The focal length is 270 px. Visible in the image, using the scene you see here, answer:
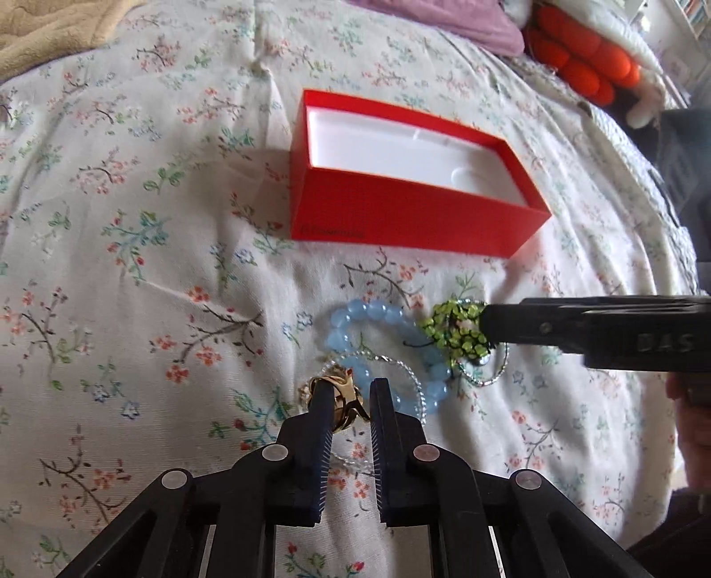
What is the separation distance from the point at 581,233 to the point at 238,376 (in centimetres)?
38.0

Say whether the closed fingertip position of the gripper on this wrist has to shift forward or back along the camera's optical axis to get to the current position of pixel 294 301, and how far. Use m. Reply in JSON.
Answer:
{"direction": "forward", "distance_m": 0.048}

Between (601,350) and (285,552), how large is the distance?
15.6cm

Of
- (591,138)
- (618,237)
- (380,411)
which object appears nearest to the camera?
(380,411)

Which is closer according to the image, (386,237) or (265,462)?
(265,462)

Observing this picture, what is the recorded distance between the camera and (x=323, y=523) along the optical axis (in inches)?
5.02

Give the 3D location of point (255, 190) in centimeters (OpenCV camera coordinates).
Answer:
(-6.8, -7.3, 20.5)

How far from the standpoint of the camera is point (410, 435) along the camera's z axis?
0.09 meters

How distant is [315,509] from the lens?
0.208 ft

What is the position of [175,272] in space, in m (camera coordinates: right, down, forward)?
(-0.100, -0.014, 0.160)

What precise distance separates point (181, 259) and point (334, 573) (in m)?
0.18

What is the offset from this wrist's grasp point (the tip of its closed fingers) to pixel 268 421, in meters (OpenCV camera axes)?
(-0.042, 0.025, 0.014)

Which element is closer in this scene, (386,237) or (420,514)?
(420,514)

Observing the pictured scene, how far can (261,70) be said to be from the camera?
0.26m

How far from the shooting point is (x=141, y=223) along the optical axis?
16.4 centimetres

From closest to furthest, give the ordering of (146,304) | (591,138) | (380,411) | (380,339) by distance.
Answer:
(380,411) → (146,304) → (380,339) → (591,138)

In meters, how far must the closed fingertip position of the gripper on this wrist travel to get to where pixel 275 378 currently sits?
0.05

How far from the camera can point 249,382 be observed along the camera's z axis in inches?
5.93

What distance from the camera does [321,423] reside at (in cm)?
9.1

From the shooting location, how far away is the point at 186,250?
167 mm

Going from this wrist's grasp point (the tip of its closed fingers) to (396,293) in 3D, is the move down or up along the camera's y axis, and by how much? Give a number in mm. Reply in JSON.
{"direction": "up", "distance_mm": 37}

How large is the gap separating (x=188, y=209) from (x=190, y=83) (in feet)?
0.56

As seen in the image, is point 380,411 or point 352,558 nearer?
point 380,411

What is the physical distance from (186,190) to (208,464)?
16.4 centimetres

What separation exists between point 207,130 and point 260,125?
0.04 metres

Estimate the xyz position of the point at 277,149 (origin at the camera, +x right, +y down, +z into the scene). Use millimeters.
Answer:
(-62, -117, 231)

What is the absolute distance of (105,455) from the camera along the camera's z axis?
0.11 meters
